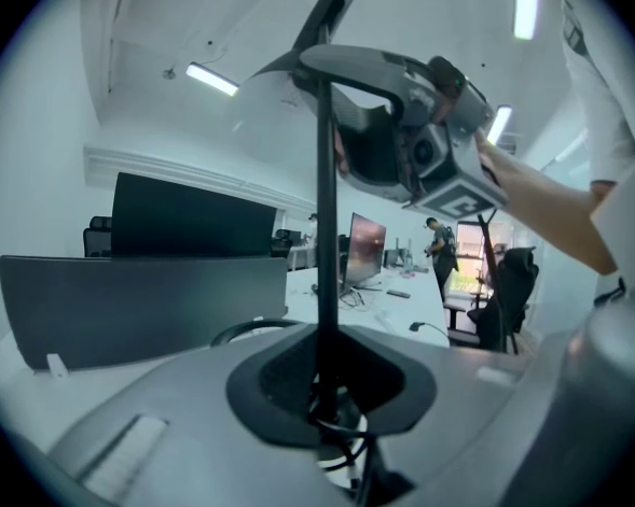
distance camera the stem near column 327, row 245 Around 0.10 meters.
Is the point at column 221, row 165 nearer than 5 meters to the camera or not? Yes.
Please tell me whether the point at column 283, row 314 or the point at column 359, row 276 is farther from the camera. The point at column 359, row 276.
